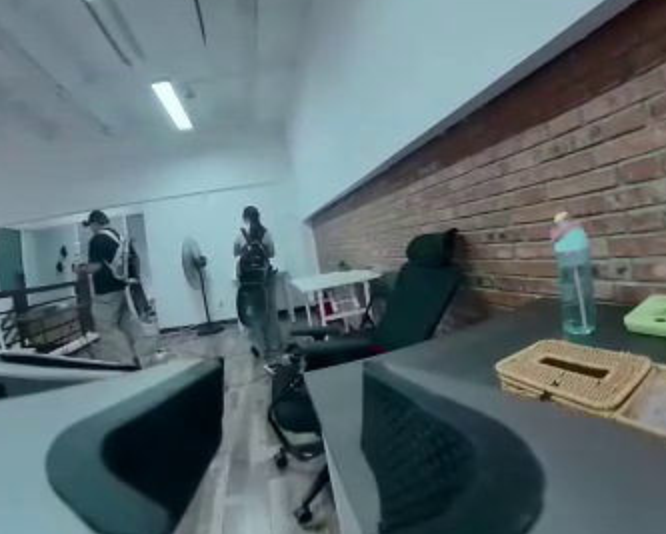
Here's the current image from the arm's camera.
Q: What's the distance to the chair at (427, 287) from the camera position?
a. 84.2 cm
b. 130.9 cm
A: b. 130.9 cm
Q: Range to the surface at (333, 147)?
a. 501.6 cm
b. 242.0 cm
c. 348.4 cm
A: b. 242.0 cm
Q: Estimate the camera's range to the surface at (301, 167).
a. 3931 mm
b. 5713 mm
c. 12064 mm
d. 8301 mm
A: a. 3931 mm
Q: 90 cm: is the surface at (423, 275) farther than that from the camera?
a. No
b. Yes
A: b. Yes
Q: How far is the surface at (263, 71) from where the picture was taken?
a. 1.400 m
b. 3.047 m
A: b. 3.047 m
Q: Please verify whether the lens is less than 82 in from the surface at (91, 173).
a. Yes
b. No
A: b. No
